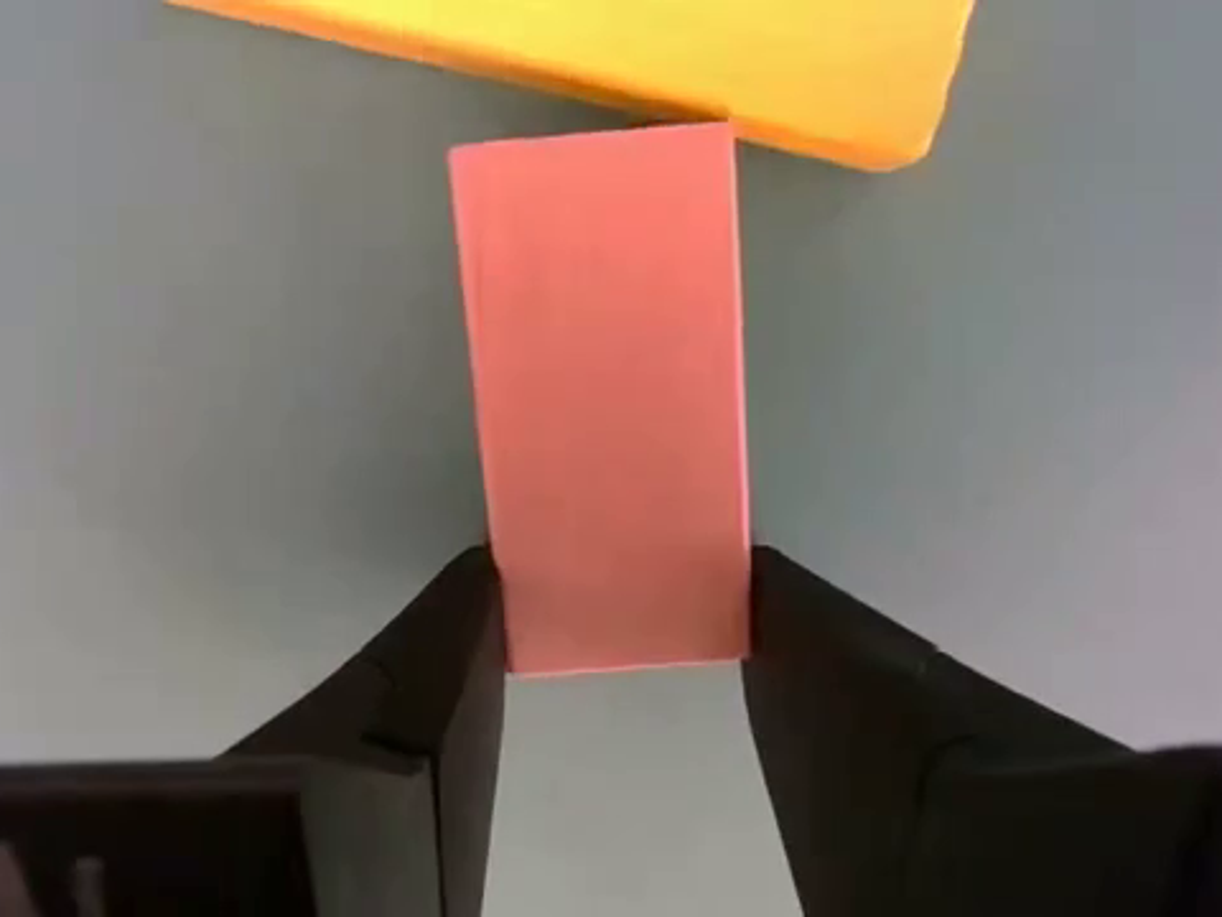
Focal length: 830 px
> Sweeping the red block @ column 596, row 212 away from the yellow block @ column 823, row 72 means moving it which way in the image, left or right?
left
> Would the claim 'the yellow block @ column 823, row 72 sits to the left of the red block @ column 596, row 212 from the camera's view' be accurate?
no
